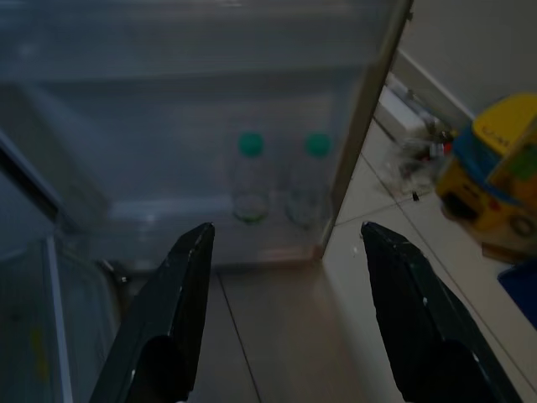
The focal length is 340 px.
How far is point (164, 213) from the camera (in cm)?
54.7
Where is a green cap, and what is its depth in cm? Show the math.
Position in the image: (317, 142)
Edge pixels: (305, 145), (330, 145)
Size in the image = 330 - 305 = 25 px
True size ~ 3.0 cm
Depth = focal length * true size / size in the image = 340 * 3.0 / 25 = 40.8 cm
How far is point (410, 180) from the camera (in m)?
0.978
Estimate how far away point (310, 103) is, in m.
0.405
